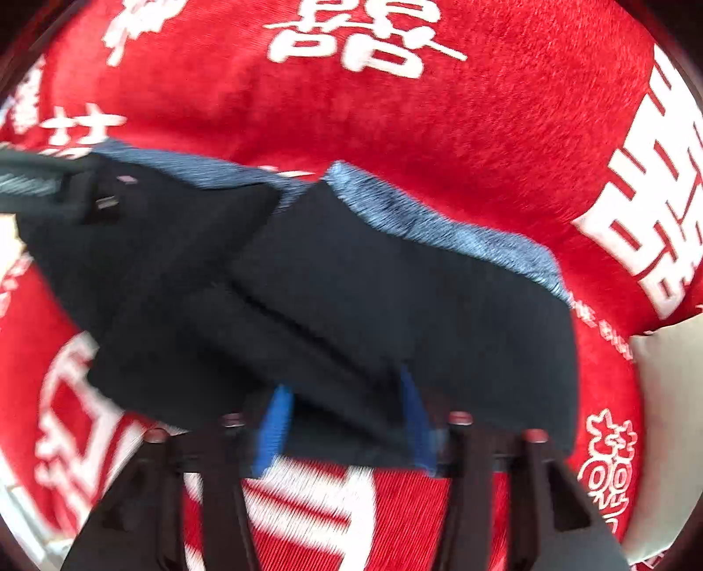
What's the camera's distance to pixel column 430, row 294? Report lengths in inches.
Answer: I'd estimate 5.6 in.
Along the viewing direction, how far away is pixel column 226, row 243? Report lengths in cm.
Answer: Maybe 16.3 cm.
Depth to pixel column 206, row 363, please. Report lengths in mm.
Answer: Roughly 127 mm from the viewpoint.
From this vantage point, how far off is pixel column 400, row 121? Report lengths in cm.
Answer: Its depth is about 19.4 cm.
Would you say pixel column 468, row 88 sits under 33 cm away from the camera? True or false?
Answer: true
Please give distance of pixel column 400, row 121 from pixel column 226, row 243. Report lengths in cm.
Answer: Roughly 17.5 cm in a straight line.
